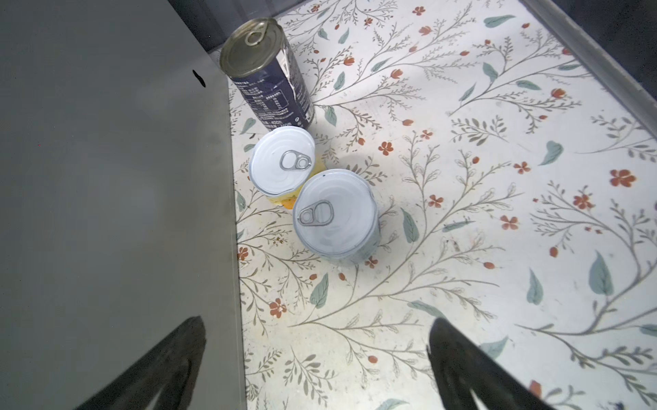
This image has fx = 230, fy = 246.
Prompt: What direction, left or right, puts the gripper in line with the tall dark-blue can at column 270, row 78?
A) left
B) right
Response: A)

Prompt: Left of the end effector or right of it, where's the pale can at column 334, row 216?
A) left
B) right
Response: B)

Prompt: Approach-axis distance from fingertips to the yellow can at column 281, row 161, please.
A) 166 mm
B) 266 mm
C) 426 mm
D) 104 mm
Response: A)

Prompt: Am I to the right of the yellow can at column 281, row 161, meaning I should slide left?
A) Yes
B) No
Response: A)

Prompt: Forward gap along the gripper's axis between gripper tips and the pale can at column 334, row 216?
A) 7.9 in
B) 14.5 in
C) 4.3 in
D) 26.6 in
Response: C)

